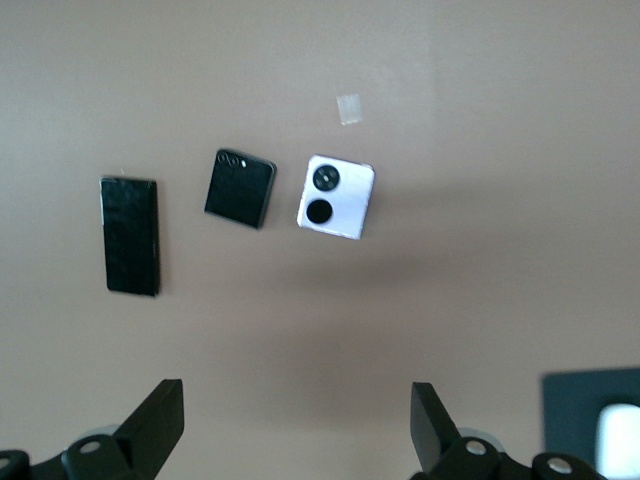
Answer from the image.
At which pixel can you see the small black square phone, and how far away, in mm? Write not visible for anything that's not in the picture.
<240, 188>, 457 mm
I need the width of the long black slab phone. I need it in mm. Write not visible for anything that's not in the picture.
73 mm.
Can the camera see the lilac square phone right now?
Yes.
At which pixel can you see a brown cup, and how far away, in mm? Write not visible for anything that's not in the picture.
not visible
